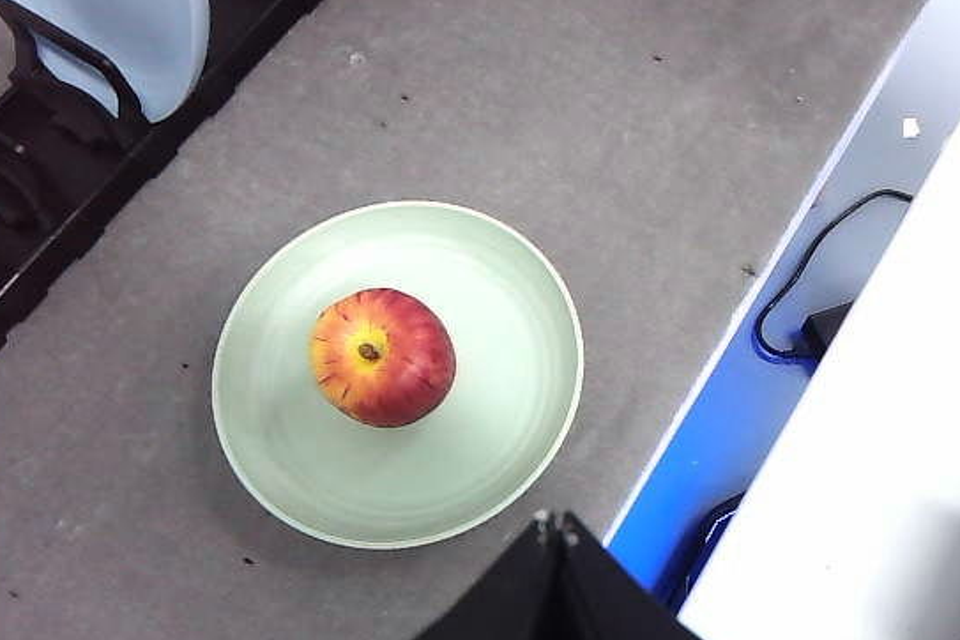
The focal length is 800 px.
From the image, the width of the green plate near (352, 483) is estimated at 20.0 centimeters.
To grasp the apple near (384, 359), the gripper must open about 6.8 centimeters.
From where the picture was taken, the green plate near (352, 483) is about 43.1 centimeters away.
